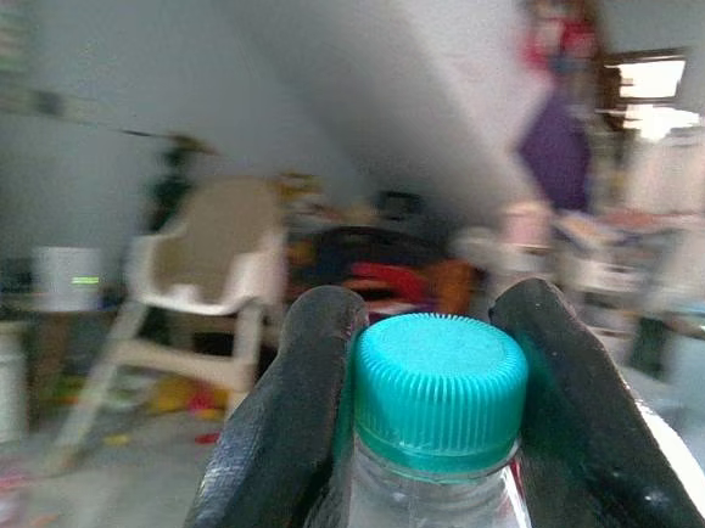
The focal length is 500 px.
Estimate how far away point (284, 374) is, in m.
0.071
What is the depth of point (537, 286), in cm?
9.4
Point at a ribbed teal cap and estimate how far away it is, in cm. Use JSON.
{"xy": [440, 380], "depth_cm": 7.3}
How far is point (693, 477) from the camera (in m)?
0.061
